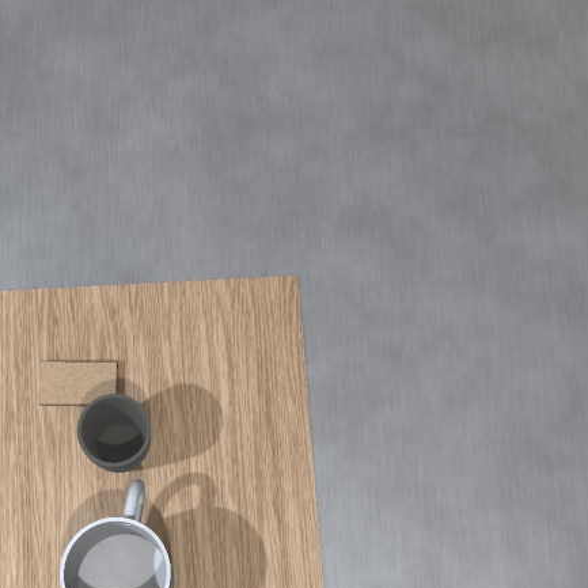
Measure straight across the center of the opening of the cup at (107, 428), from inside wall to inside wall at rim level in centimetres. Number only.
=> 5.3
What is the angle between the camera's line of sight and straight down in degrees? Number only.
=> 18
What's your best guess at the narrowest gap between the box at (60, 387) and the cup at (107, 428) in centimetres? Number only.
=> 1.2
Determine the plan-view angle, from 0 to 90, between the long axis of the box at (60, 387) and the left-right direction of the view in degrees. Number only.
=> 1
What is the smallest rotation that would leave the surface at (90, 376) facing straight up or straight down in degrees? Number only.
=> 0
